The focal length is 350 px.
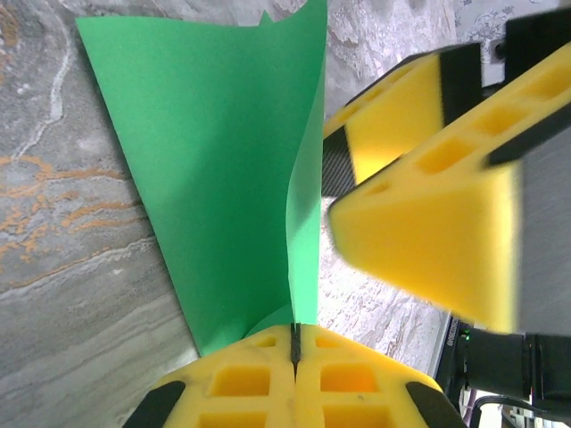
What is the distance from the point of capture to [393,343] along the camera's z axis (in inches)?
9.23

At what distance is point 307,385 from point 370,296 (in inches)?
5.93

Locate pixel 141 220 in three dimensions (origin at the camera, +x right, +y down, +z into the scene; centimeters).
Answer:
(-3.7, 0.2, 8.7)

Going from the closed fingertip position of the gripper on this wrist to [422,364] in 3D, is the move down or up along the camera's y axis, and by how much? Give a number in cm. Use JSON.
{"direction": "down", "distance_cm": 9.1}

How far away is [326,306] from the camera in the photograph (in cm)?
16.1

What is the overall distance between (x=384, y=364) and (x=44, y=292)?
0.227 feet

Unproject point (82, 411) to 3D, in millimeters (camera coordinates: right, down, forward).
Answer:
(-45, 42, 75)

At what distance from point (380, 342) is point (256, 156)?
0.509ft

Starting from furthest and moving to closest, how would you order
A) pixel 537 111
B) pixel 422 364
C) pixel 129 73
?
pixel 422 364 → pixel 129 73 → pixel 537 111

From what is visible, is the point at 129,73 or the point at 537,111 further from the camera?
the point at 129,73

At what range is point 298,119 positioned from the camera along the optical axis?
123 millimetres

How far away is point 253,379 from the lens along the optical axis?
7.1cm

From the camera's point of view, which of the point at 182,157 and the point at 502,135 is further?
the point at 182,157

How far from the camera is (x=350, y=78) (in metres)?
0.189

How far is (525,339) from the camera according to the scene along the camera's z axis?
34.2 cm

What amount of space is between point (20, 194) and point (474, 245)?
0.280ft

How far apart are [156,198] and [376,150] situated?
3.12 inches

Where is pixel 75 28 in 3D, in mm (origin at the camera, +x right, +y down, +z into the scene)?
(-47, -41, 75)

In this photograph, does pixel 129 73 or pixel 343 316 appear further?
pixel 343 316

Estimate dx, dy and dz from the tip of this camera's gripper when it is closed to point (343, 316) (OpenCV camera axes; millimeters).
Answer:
(25, 16, 82)

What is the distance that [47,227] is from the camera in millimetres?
70

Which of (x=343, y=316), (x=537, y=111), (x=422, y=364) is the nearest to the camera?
(x=537, y=111)

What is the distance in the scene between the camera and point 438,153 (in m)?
0.075

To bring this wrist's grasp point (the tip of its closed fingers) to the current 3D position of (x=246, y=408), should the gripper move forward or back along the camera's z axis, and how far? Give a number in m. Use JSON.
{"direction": "back", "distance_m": 0.036}

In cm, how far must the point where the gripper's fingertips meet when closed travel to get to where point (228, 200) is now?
4.6

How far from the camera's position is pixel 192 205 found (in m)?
0.097

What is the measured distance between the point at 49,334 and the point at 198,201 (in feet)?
0.151
